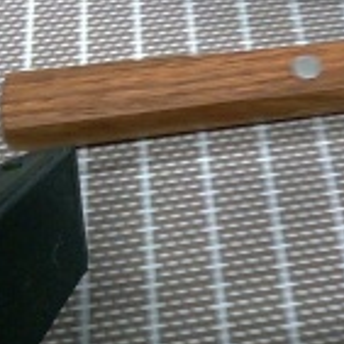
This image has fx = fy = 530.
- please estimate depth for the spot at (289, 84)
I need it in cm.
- Looks like 10.6 cm.
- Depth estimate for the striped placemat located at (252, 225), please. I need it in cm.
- Depth: 10.7 cm.
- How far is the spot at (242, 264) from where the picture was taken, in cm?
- The camera is 10.4 cm from the spot at (242, 264).
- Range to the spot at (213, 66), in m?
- Approximately 0.109 m.
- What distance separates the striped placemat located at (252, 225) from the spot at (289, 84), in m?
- 0.030 m or so.
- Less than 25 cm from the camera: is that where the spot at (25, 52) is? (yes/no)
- Yes
